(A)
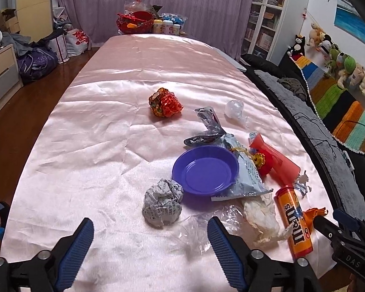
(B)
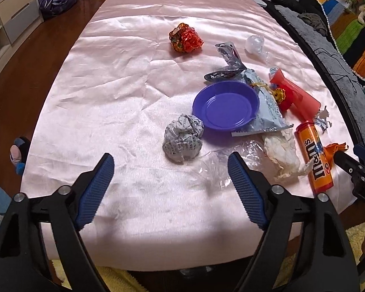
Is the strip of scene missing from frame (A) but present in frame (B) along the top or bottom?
Bottom
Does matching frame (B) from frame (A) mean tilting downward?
Yes
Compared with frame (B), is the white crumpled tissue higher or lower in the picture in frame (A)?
Lower
